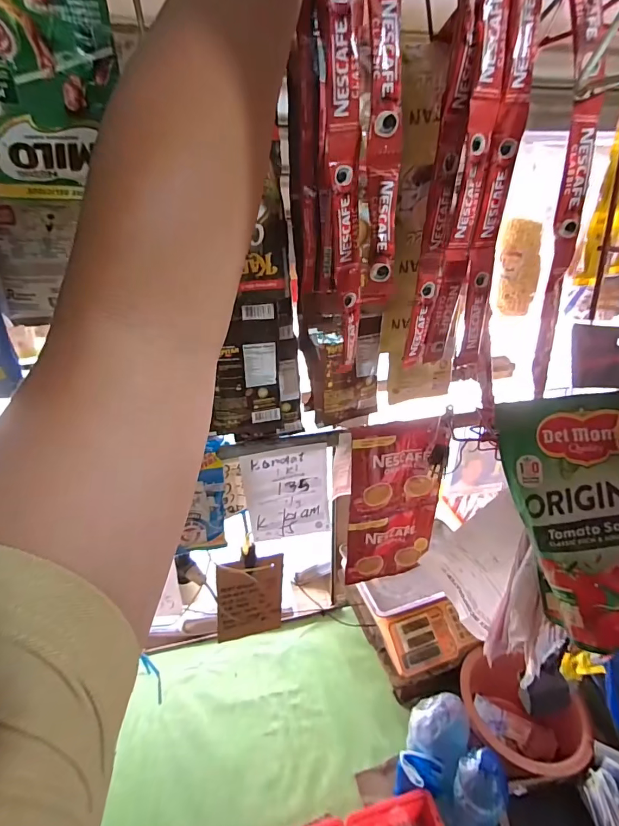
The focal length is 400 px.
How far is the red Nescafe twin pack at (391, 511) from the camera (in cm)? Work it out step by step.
Edge pixels: (401, 422), (394, 575)
True size: about 21.6 cm
Size in the image = sqrt((401 - 394)^2 + (575 - 422)^2) = 153 px
Distance = focal length * true size / size in the image = 400 * 21.6 / 153 = 56.5 cm
